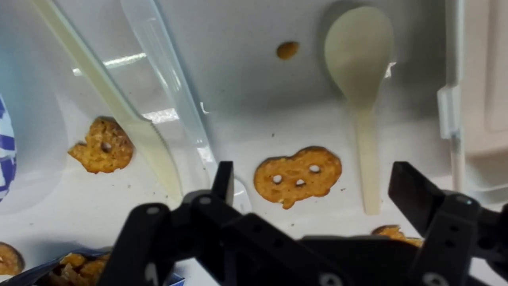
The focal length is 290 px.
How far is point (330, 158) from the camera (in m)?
0.20
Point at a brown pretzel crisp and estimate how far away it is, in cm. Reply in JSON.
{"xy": [293, 173], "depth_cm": 20.2}
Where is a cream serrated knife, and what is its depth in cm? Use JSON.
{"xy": [153, 145], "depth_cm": 18.9}
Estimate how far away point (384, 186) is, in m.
0.21
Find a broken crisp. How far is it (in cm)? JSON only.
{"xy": [114, 156], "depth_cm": 18.8}
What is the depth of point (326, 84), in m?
0.18
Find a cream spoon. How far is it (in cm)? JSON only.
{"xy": [358, 52], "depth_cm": 16.7}
